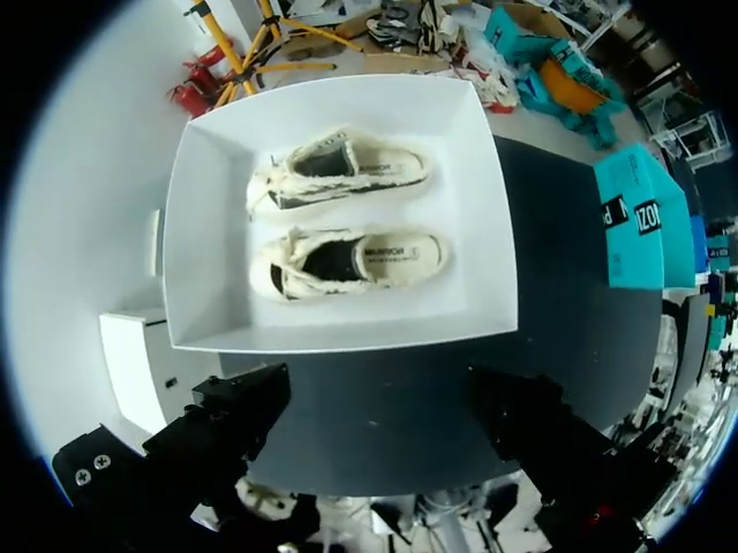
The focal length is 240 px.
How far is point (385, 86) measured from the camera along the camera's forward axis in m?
0.215

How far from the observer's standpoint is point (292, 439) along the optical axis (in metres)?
0.346

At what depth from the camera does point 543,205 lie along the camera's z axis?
1.135 feet

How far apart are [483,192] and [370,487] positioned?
20.83 inches

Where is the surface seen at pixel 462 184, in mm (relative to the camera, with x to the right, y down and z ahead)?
(123, -138, 308)

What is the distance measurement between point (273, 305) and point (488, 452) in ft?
1.537

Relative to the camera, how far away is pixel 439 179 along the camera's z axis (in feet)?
1.100

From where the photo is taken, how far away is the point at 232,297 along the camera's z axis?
330 mm

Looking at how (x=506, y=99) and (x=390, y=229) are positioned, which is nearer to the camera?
(x=390, y=229)

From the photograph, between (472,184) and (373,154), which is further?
(373,154)

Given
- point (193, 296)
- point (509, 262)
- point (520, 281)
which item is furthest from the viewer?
point (520, 281)

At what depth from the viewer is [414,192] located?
1.100 ft

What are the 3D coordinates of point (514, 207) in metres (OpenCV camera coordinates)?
(0.233, -0.125, 0.346)

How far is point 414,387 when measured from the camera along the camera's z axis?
34.6 cm

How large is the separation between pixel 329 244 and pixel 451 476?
474 mm

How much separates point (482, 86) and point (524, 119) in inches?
12.88

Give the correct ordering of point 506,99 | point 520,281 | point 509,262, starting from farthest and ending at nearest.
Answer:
point 506,99 > point 520,281 > point 509,262

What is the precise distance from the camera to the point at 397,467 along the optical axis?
0.348m

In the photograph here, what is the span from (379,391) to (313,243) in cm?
23.7

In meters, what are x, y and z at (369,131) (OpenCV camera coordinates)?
(-0.009, -0.224, 0.312)

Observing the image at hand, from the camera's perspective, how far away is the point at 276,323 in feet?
1.114

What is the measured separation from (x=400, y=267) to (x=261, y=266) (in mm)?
180

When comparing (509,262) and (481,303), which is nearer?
(509,262)
